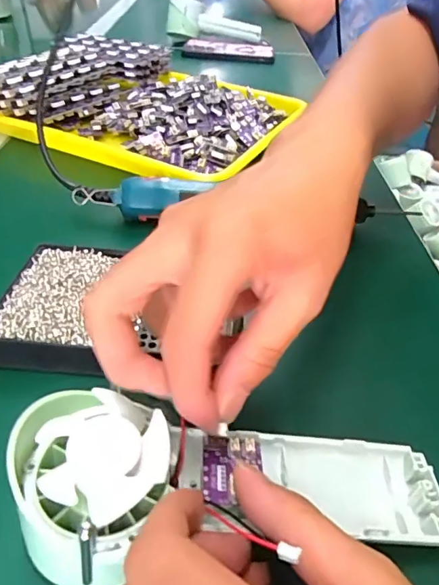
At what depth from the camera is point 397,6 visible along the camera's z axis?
3.535ft

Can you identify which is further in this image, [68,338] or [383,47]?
[383,47]

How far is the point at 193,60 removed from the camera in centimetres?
77.4

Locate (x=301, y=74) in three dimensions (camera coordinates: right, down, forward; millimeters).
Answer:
(156, -417, 857)

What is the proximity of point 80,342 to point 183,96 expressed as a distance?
0.333m

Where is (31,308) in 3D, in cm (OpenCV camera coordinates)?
(-10.8, 0.8, 27.6)

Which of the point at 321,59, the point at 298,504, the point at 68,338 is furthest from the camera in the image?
the point at 321,59

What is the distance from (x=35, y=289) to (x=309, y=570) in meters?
0.213

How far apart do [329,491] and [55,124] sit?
462mm

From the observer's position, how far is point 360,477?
217 millimetres

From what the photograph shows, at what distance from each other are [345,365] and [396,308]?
0.189ft

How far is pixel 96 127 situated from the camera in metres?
0.505

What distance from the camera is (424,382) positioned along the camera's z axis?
0.292 meters

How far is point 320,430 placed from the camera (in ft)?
0.949

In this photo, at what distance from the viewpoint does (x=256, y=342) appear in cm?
19.4

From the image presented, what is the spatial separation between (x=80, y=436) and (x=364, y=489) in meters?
0.126

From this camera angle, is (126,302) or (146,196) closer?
(126,302)

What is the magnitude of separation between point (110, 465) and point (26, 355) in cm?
10.8

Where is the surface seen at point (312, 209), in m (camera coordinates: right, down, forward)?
(0.039, -0.036, 0.194)

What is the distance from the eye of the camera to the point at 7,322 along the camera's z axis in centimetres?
26.9

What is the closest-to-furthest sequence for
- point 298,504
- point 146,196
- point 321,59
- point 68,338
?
point 298,504 < point 68,338 < point 146,196 < point 321,59

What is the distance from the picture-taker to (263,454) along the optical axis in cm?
21.4

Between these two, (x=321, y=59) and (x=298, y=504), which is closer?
(x=298, y=504)
